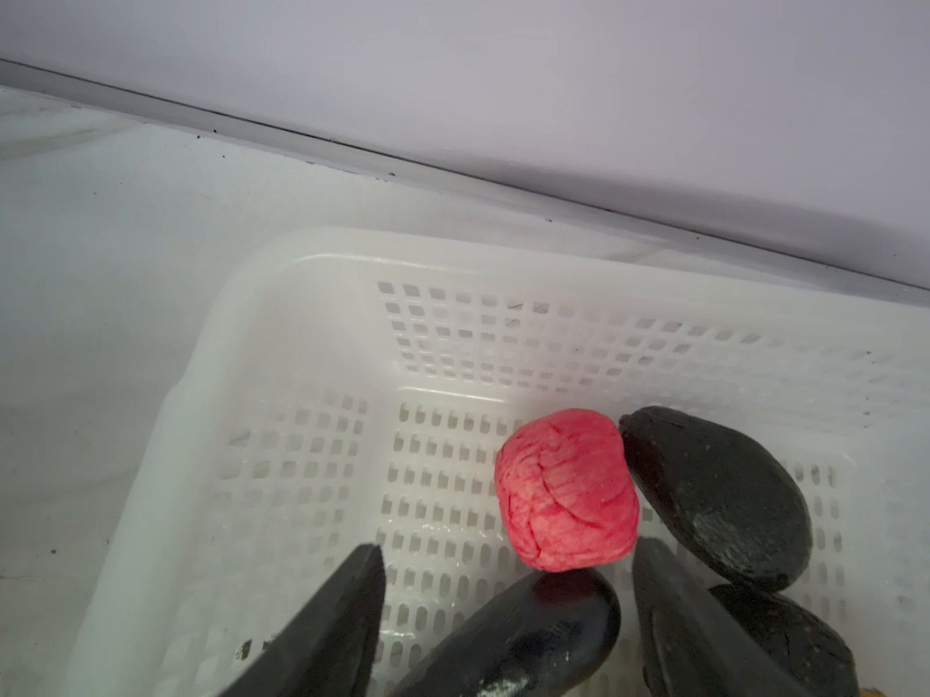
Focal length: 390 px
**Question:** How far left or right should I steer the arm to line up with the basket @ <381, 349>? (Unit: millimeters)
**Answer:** left by 60 millimeters

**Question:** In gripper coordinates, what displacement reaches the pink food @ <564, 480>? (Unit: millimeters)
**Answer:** right by 26 millimeters, then down by 33 millimeters, then forward by 56 millimeters

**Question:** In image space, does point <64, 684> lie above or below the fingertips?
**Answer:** below

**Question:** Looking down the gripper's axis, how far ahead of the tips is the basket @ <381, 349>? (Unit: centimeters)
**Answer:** 11.3 centimeters

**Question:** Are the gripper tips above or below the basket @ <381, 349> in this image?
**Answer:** below

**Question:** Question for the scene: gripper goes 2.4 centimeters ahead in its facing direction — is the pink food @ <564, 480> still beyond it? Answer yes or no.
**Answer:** yes

